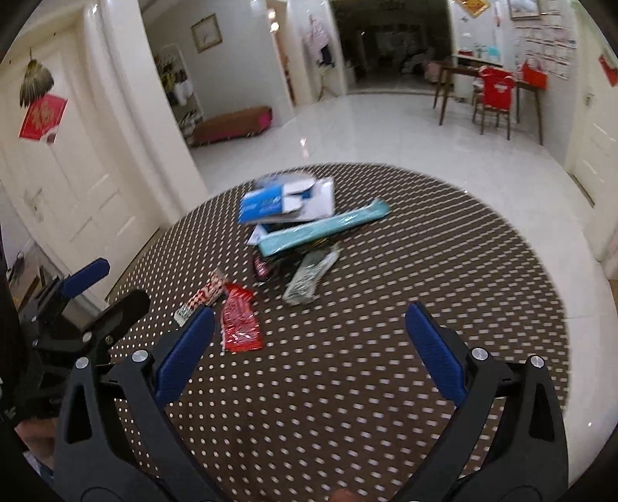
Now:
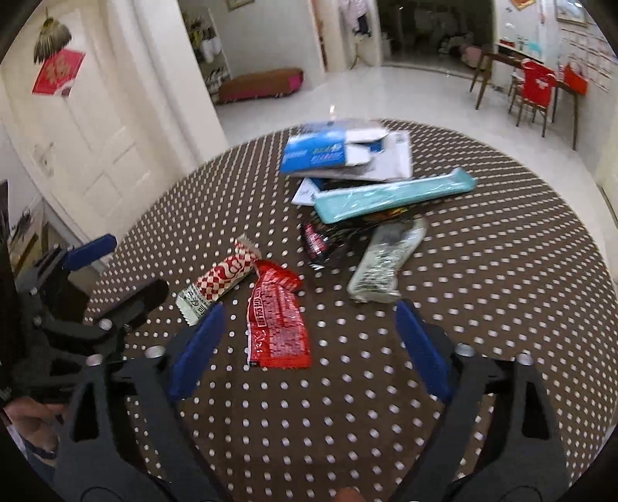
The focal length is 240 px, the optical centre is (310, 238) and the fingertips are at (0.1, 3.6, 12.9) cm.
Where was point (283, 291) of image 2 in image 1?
[241, 301]
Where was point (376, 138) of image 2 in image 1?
[305, 188]
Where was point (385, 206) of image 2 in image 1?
[308, 239]
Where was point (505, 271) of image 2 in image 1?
[409, 273]
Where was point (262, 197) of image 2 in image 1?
[229, 240]
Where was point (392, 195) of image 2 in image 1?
[313, 231]
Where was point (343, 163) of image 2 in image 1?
[281, 211]
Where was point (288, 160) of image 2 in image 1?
[244, 213]
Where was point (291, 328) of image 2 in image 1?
[248, 324]
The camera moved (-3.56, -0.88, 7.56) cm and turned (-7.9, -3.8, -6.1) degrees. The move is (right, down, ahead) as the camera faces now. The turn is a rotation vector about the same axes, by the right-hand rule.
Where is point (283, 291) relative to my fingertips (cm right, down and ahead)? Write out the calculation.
Match in image 1: (241, 301)
Lens distortion: too large to triangulate
Depth: about 14.2 cm
Right of the camera = (x - centre x) * depth / focal length = (283 - 310) * 14.2 / 240 = -1.6 cm
Down from the camera = (y - centre y) * depth / focal length = (291 - 238) * 14.2 / 240 = 3.1 cm
From the fingertips = (right, down, depth) - fingertips = (-1.6, 3.1, 14.2) - (0.1, 3.6, 12.9) = (-1.7, -0.5, 1.3) cm
Between the fingers? maybe
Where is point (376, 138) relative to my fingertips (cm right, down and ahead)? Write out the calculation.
Match in image 1: (305, 188)
Lens distortion: too large to triangulate
Depth: about 18.8 cm
Right of the camera: about 5.7 cm
Down from the camera: about -8.6 cm
From the fingertips = (right, down, depth) - fingertips = (5.7, -8.6, 18.8) - (0.1, 3.6, 12.9) = (5.6, -12.2, 5.9) cm
Between the fingers? no
